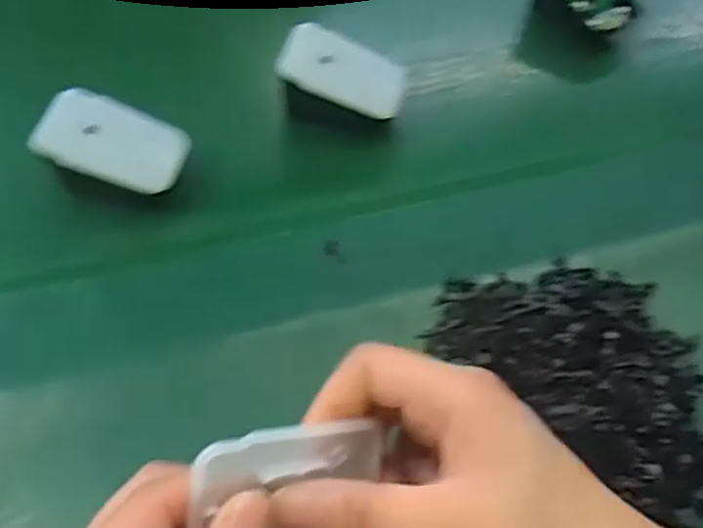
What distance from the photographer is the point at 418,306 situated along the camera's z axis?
1.211 feet

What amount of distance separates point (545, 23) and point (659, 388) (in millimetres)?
267

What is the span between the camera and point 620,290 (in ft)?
1.25

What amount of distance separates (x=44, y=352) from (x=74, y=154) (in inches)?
3.85

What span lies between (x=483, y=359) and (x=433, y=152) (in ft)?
0.62

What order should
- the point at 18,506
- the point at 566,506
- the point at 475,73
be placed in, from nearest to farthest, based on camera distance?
1. the point at 566,506
2. the point at 18,506
3. the point at 475,73

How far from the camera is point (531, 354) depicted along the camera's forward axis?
13.73 inches

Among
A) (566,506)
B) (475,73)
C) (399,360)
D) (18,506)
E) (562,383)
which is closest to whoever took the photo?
(566,506)

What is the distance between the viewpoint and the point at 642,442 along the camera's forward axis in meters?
0.33

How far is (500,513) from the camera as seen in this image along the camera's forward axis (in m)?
0.22

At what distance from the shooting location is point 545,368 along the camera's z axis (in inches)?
13.60

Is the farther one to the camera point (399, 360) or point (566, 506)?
point (399, 360)

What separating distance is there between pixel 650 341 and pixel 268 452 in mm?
214

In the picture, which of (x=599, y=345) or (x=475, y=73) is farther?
(x=475, y=73)

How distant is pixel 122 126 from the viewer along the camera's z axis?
1.248ft

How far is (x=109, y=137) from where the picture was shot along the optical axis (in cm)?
37.5

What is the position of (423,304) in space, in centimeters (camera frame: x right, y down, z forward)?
(3.6, 2.0, 36.9)

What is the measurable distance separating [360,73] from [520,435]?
0.827 ft

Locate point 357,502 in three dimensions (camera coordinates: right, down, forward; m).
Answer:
(0.002, 0.074, 0.229)

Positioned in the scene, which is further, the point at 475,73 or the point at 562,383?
the point at 475,73

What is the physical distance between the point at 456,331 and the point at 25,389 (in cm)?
19.8

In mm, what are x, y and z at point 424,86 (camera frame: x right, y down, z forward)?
(44, -107, 445)

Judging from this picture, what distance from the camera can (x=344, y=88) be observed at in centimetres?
40.6
